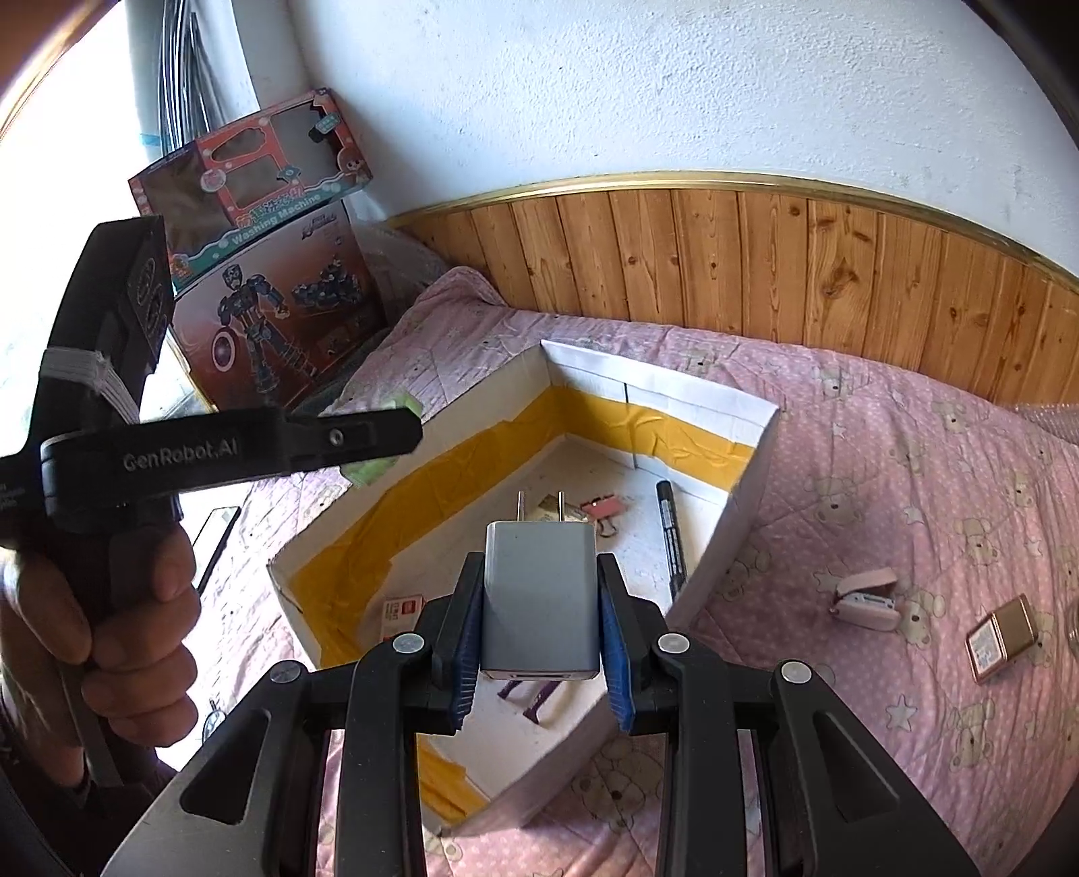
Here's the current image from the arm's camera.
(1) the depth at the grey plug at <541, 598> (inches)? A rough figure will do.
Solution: 4 in
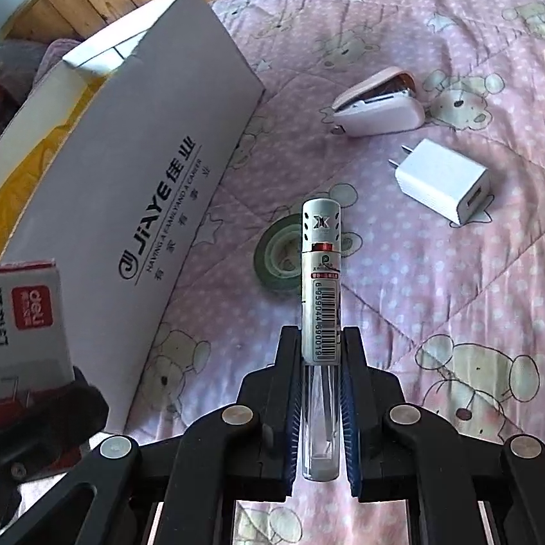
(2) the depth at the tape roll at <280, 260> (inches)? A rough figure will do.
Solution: 9 in
